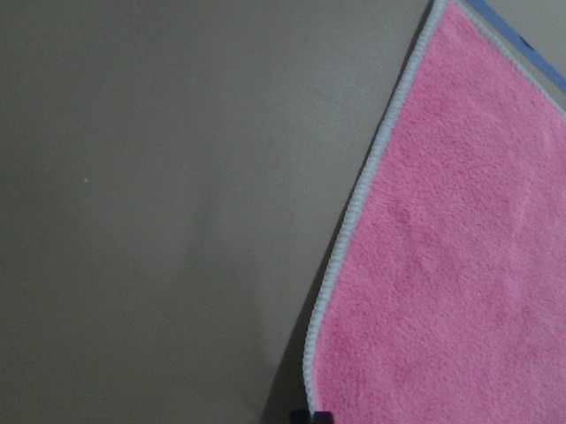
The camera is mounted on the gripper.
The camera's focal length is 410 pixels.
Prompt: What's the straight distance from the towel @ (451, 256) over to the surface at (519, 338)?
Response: About 2.6 in.

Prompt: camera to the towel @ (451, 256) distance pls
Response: About 8.1 in.

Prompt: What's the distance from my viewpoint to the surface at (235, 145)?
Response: About 6.5 in.

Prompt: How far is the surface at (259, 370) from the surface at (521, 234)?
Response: About 6.5 in.

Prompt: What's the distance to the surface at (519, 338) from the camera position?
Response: About 8.7 in.

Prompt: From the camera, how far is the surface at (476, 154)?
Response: About 8.6 in.

